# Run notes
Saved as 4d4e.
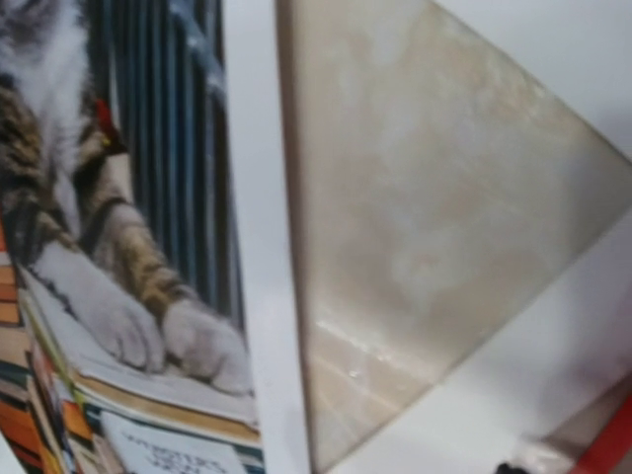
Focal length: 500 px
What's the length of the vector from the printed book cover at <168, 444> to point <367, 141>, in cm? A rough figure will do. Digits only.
13
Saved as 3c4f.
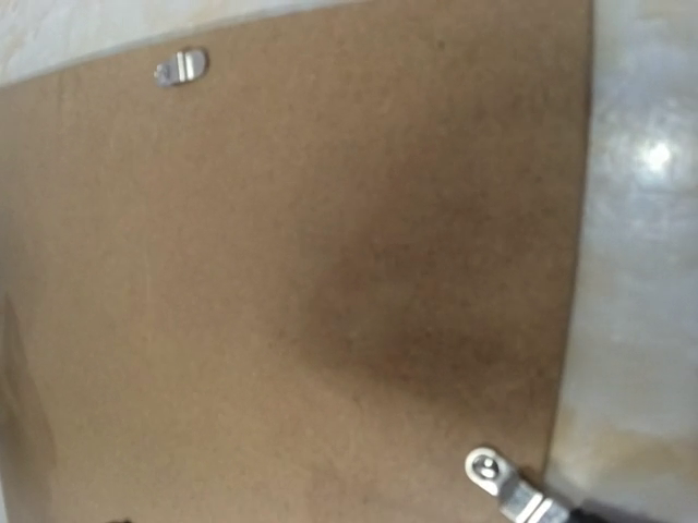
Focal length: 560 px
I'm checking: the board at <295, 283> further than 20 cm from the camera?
nope
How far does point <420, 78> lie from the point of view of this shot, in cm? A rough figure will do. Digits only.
11
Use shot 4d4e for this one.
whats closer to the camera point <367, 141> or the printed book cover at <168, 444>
point <367, 141>
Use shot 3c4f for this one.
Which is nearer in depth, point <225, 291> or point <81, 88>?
point <225, 291>
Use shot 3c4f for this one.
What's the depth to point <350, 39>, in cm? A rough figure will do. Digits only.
12
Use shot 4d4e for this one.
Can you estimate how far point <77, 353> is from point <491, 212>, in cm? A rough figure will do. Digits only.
17
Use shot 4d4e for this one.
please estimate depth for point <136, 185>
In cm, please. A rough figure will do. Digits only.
15
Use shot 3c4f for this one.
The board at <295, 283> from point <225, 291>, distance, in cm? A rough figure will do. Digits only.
3
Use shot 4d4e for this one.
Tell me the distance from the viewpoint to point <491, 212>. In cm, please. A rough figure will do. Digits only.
10
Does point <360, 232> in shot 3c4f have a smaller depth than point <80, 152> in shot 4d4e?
yep
